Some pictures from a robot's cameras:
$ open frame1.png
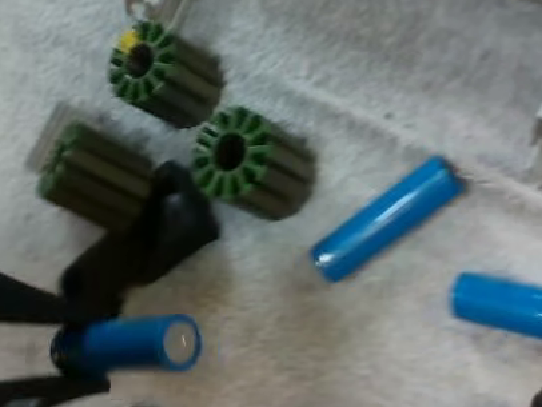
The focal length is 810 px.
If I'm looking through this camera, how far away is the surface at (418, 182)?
about 31.5 centimetres
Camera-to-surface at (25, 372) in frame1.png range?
about 42.4 centimetres
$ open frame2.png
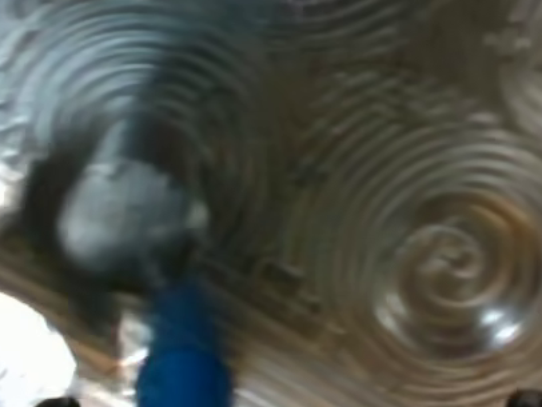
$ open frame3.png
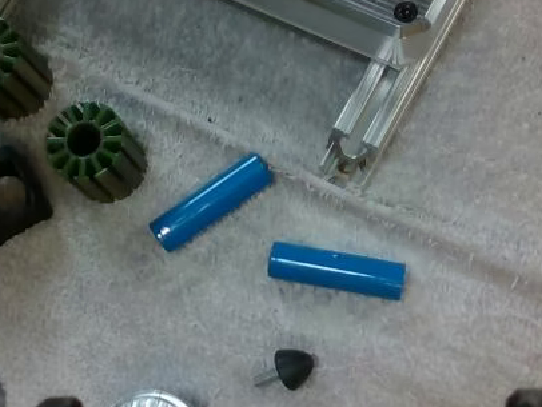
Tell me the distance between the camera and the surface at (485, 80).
about 41.6 centimetres
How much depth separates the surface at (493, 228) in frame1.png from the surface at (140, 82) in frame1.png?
about 6.4 centimetres
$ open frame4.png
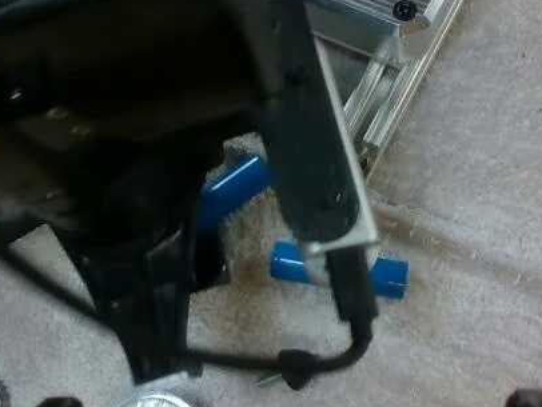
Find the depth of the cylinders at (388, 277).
about 37.9 centimetres
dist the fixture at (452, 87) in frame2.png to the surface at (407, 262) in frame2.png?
about 3.2 centimetres
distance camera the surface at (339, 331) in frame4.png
about 39.0 centimetres
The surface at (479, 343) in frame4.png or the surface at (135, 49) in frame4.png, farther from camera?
the surface at (479, 343) in frame4.png
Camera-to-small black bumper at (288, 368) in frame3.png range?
about 37.3 centimetres
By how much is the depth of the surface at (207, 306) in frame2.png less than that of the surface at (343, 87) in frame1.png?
21.6 centimetres
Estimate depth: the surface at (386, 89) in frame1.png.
about 35.0 centimetres
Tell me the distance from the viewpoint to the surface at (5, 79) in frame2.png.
about 13.1 centimetres
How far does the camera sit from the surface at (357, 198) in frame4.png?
about 24.8 centimetres
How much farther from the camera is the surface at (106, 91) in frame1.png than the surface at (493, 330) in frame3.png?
5.9 centimetres
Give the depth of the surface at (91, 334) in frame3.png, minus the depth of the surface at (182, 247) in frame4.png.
11.3 centimetres
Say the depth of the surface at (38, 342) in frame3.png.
about 40.8 centimetres
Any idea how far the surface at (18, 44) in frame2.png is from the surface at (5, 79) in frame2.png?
about 0.6 centimetres
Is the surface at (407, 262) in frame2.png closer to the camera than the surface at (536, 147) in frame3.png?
yes
